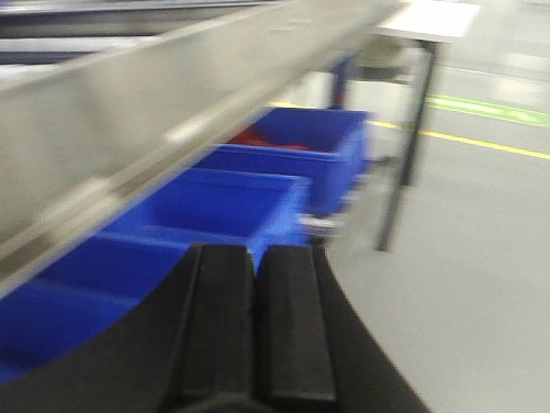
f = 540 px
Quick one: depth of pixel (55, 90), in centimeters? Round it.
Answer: 28
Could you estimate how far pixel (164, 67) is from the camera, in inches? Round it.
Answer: 14
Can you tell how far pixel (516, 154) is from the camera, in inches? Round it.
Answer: 107
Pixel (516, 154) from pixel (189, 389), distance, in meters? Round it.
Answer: 2.92
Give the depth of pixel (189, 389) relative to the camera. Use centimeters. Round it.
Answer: 8
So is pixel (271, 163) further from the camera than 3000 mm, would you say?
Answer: nope
